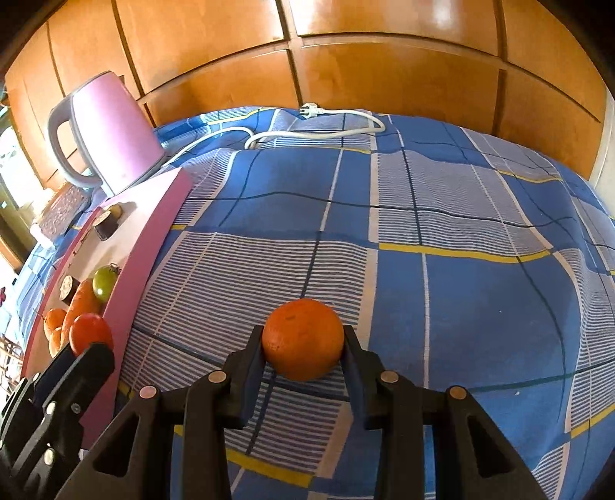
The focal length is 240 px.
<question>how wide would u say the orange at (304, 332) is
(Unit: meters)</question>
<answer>Approx. 0.037 m.</answer>
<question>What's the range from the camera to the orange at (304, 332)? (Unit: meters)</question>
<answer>Approx. 0.096 m.</answer>
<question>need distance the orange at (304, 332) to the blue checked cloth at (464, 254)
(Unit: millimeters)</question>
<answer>Approx. 138 mm.</answer>
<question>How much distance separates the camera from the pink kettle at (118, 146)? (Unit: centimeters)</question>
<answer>Approx. 26.4 cm.</answer>
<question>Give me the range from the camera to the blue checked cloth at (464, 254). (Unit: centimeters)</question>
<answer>Approx. 14.9 cm.</answer>
